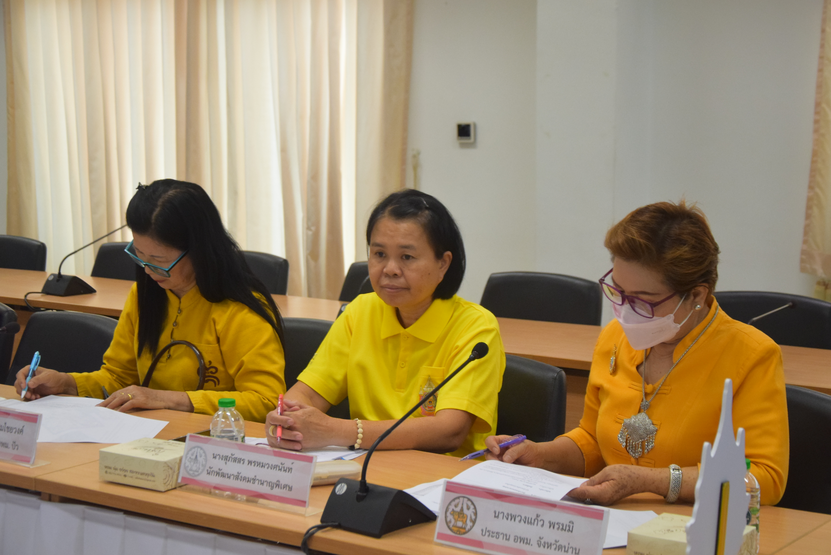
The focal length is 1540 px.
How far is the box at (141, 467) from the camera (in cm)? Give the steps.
Edge pixels: (99, 454), (179, 467)
True size parallel to the image plane ≈ 14.5 cm
Size in the image = √((179 − 99)² + (467 − 454)²) = 81 px
Distance = focal length × true size / size in the image = 1540 × 14.5 / 81 = 275.7 cm
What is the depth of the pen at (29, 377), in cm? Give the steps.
Edge pixels: (39, 351), (22, 398)
True size parallel to the image plane ≈ 11.6 cm
Size in the image = √((39 − 22)² + (398 − 351)²) = 50 px
Distance = focal length × true size / size in the image = 1540 × 11.6 / 50 = 357.3 cm
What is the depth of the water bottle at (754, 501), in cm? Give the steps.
Edge pixels: (747, 458), (757, 552)
True size parallel to the image plane ≈ 14.6 cm
Size in the image = √((757 − 747)² + (552 − 458)²) = 95 px
Distance = focal length × true size / size in the image = 1540 × 14.6 / 95 = 236.7 cm
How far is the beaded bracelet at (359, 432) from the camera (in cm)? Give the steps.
Edge pixels: (358, 418), (357, 449)
True size parallel to the image plane ≈ 6.2 cm
Size in the image = √((358 − 357)² + (449 − 418)²) = 31 px
Distance = focal length × true size / size in the image = 1540 × 6.2 / 31 = 308.0 cm
